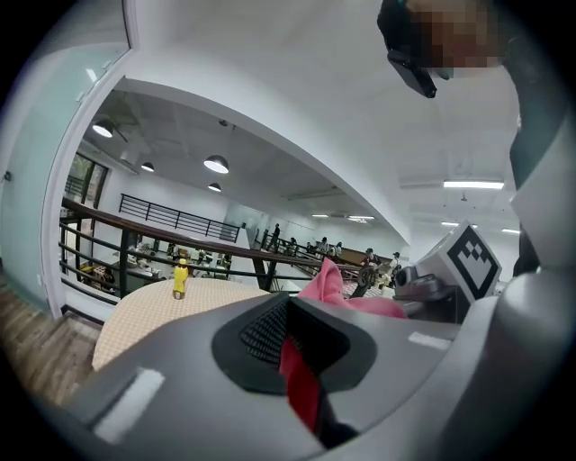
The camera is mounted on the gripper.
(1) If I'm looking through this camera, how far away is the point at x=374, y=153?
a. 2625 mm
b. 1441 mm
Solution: a
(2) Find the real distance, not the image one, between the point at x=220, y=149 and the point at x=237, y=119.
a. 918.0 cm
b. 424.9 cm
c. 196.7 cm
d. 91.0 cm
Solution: b
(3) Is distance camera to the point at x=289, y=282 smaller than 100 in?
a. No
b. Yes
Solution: a
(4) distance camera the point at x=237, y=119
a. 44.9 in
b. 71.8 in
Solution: a
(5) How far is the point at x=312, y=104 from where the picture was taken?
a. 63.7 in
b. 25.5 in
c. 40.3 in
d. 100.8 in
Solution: a
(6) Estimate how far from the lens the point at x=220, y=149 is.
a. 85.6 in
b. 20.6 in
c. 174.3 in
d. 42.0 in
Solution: c
